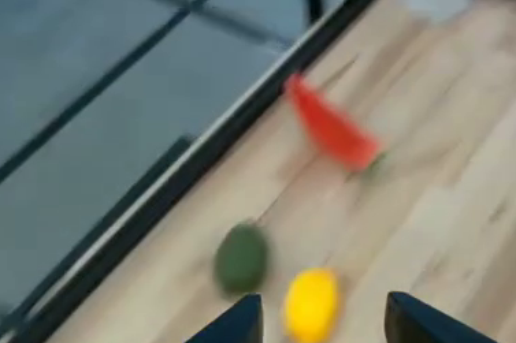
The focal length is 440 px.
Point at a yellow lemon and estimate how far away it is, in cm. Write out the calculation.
Location: (312, 294)
Opposite edges: (285, 308), (337, 308)
Size in pixels = 337 − 285 = 52 px
Actual size ≈ 4.6 cm
Distance from the camera = focal length × actual size ÷ size in pixels = 440 × 4.6 ÷ 52 = 38.9 cm
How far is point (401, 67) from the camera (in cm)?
57.1
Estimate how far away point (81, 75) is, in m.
2.053
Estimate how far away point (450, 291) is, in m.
0.421
